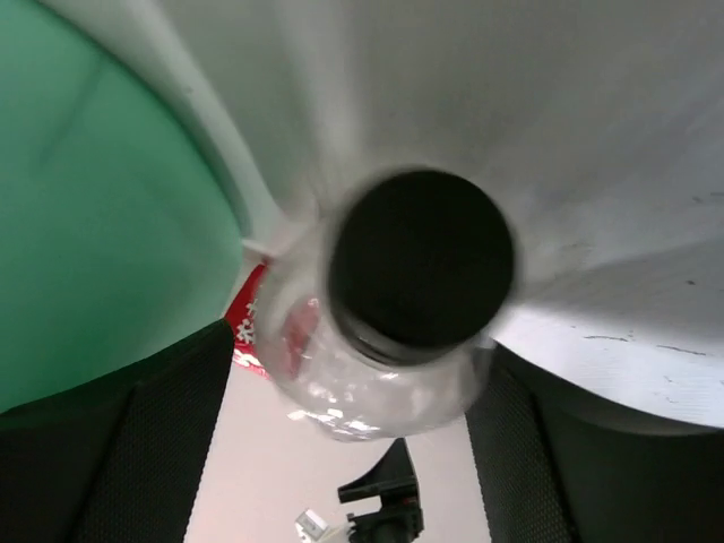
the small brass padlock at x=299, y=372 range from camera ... Not in the image.
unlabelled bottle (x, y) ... x=419, y=260
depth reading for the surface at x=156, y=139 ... 10.3 cm.
